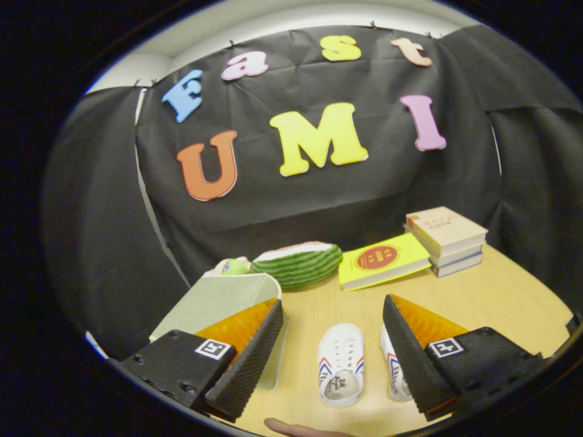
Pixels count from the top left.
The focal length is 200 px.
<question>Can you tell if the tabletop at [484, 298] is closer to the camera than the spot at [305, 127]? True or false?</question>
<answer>true</answer>
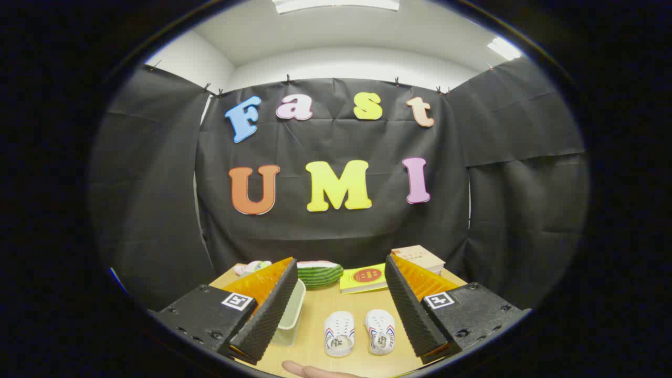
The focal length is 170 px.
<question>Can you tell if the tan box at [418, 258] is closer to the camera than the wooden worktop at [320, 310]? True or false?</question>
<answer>false</answer>
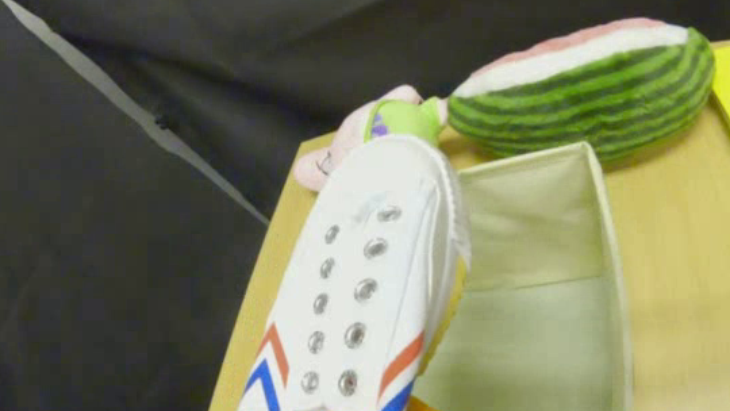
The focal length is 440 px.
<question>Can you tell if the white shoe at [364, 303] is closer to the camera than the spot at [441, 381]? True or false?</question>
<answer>true</answer>
